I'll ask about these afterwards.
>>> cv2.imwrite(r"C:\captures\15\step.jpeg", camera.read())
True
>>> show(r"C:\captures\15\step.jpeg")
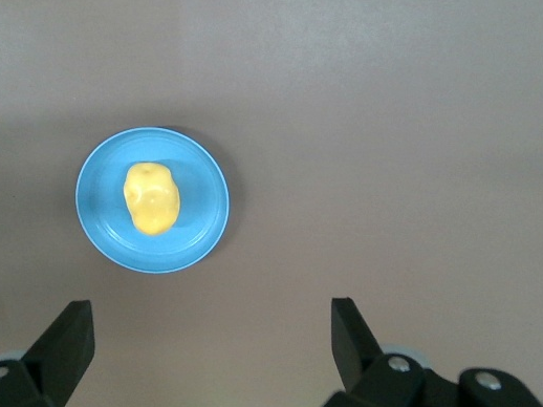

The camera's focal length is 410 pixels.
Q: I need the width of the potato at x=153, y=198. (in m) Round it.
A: About 0.06 meters.
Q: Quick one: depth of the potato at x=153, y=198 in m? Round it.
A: About 0.49 meters.
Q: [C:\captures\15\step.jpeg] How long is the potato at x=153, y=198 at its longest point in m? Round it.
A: About 0.09 meters.
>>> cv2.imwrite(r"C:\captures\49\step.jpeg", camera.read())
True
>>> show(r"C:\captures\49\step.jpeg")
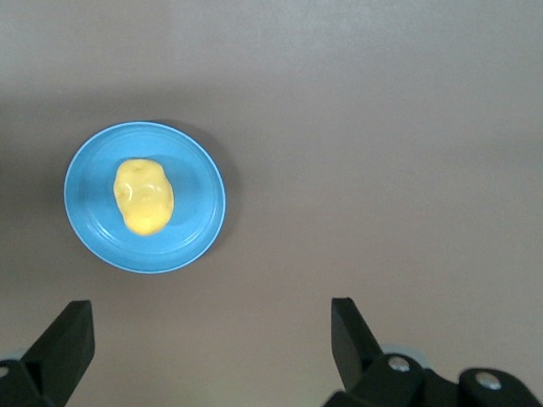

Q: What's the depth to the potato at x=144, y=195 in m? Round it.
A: About 0.46 meters.
